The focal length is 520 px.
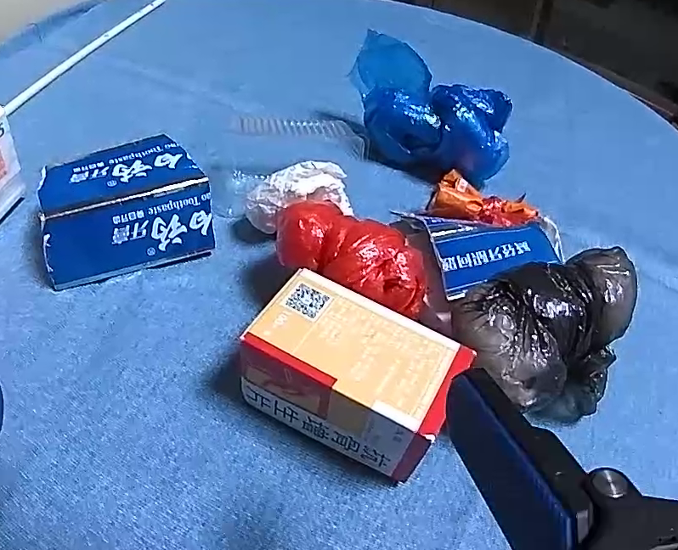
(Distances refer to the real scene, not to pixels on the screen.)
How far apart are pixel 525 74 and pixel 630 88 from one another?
233.9 centimetres

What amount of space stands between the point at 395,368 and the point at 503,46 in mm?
577

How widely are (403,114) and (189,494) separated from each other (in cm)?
26.9

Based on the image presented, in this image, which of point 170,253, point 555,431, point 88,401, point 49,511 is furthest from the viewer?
point 170,253

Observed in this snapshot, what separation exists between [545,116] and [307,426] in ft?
1.359

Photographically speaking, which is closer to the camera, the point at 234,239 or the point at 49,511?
the point at 49,511

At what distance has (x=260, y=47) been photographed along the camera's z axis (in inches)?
19.61

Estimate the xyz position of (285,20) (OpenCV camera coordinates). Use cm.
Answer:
(-5.3, -30.0, 56.6)

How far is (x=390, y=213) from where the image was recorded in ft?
1.095

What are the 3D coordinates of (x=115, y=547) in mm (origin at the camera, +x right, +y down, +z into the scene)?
(-78, 107, 166)

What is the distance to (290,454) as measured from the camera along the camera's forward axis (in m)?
0.211

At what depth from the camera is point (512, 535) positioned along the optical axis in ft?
0.281

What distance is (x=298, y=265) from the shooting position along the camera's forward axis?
23.6 cm

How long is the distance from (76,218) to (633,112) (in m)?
0.619

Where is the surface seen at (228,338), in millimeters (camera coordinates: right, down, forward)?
(-53, 31, 247)

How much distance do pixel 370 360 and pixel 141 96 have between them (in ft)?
1.063

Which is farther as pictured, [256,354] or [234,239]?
[234,239]

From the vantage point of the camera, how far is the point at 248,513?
0.621ft

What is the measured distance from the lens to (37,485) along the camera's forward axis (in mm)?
174

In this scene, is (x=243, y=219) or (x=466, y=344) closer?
(x=466, y=344)

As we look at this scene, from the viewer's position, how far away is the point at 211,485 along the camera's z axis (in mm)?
194

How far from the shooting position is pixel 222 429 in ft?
0.697

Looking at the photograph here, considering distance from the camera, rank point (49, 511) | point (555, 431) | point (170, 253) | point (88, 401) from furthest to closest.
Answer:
1. point (170, 253)
2. point (555, 431)
3. point (88, 401)
4. point (49, 511)
